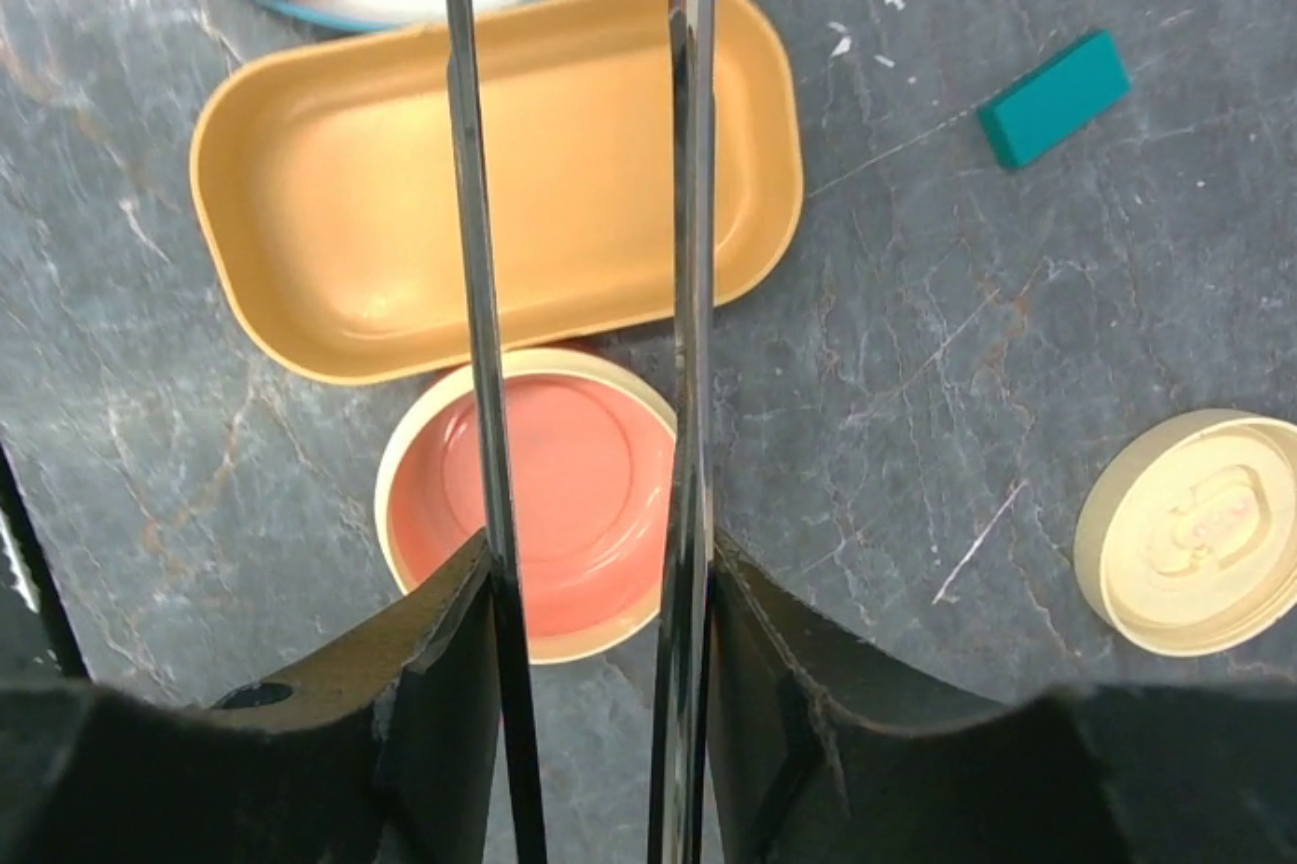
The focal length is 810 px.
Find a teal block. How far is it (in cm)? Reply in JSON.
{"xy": [1077, 84], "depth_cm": 29.6}
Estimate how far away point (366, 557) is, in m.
0.33
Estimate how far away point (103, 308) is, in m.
0.29
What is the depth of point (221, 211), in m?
0.25
